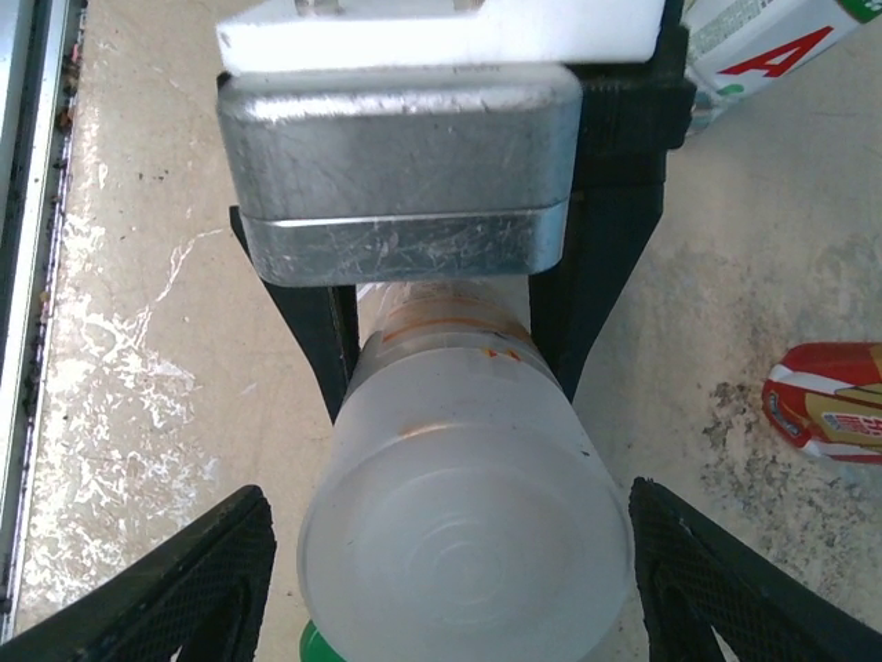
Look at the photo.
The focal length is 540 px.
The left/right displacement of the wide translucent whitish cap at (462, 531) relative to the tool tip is 0.002 m to the right.
